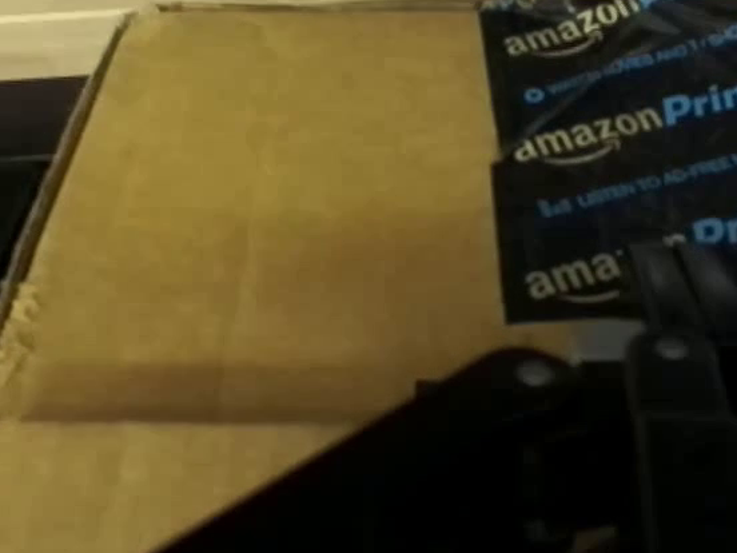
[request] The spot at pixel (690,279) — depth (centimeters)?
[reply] 14.6cm
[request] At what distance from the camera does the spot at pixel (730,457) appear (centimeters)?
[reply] 9.5cm
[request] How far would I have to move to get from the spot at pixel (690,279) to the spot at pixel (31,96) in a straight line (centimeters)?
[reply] 23.3cm
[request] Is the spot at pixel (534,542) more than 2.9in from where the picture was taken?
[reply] yes
